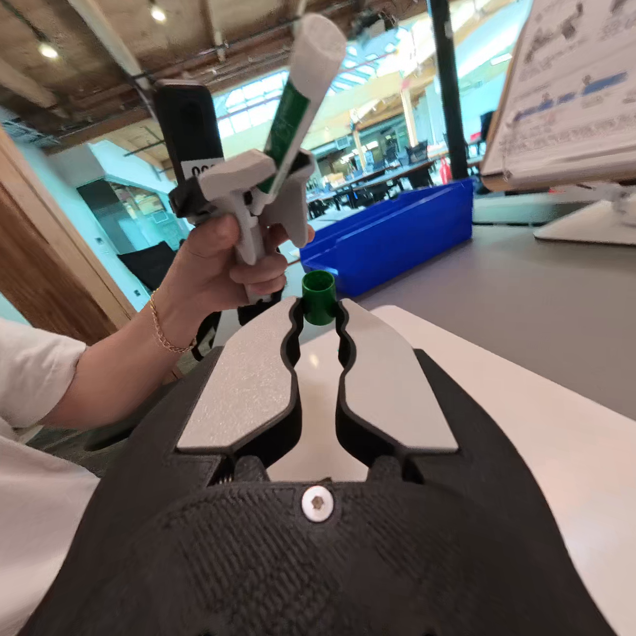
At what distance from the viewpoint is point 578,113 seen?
290mm

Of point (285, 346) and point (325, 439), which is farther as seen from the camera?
point (325, 439)

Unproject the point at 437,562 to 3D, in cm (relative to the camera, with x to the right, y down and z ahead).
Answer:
(1.9, 3.9, 4.3)

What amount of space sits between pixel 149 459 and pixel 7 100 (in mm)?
5735

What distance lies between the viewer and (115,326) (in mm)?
785

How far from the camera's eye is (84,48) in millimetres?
3218

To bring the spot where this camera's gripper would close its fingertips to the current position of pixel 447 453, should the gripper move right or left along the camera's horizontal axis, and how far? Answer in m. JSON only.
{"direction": "right", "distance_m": 0.030}

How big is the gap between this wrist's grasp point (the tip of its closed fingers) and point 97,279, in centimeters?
93.2

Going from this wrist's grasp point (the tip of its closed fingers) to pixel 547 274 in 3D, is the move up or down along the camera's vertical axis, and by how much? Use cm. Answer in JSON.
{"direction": "up", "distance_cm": 4.4}

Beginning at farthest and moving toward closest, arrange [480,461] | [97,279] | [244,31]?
1. [244,31]
2. [97,279]
3. [480,461]

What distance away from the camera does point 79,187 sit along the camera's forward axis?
4446mm

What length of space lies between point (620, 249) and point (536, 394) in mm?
258

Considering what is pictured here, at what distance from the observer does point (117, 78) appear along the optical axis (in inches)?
150.57

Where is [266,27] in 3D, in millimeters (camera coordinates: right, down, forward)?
(-786, -4405, 4043)

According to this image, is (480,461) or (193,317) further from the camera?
(193,317)

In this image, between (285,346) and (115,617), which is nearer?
(115,617)

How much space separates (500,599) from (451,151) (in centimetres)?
107.7

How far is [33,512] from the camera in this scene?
0.221 meters

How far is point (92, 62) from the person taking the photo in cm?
345.7

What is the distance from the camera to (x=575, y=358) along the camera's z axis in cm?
20.1

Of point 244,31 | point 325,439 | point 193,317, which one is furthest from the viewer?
point 244,31

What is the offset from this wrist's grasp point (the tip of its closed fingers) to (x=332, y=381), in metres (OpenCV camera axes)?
(0.015, 0.073, 0.134)

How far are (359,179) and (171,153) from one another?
4.772 meters

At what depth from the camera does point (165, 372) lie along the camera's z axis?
1.017ft

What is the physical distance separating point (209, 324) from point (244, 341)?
1.456m

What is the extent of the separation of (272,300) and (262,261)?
0.043 meters

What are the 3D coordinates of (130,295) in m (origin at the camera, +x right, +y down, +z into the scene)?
(-3.218, -0.378, 4.576)
